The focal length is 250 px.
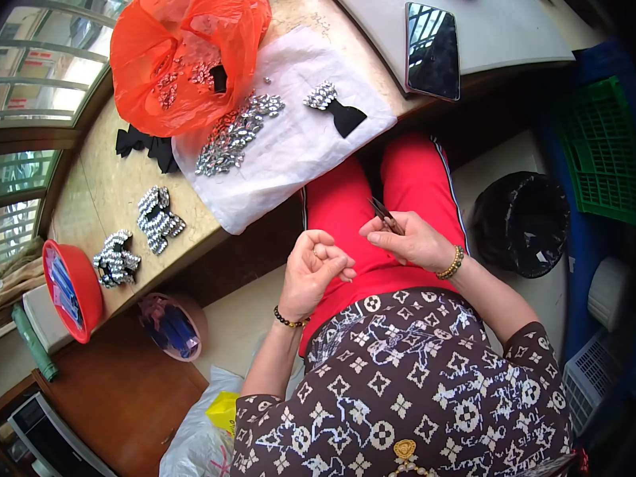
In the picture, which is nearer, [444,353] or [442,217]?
[444,353]

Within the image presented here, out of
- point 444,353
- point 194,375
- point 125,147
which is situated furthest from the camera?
point 194,375

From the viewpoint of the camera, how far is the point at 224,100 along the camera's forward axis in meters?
0.301

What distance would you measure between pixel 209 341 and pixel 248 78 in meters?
1.155

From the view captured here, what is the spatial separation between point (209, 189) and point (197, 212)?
0.159ft

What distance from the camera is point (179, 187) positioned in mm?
383

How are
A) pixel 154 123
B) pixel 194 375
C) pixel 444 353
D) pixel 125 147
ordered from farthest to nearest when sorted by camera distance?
pixel 194 375 → pixel 125 147 → pixel 154 123 → pixel 444 353

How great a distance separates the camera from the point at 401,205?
405 millimetres

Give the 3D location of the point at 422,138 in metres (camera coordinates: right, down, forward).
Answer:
(0.189, -0.180, 0.389)

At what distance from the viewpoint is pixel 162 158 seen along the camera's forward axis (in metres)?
0.355

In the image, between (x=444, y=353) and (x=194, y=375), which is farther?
(x=194, y=375)

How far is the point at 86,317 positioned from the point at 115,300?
0.110 m

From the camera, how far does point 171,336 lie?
35.58 inches

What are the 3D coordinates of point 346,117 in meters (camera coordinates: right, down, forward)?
(0.042, -0.168, 0.310)

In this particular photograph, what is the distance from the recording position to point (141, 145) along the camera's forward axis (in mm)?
364

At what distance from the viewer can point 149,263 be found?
0.429 m

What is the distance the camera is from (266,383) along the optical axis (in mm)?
314

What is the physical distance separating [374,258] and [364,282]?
62mm

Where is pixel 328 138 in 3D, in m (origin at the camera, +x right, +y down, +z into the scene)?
(0.016, -0.142, 0.327)

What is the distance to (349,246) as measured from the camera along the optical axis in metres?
0.425

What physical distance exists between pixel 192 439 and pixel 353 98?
3.724ft

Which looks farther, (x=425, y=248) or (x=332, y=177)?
(x=332, y=177)

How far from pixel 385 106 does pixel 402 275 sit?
0.255 meters
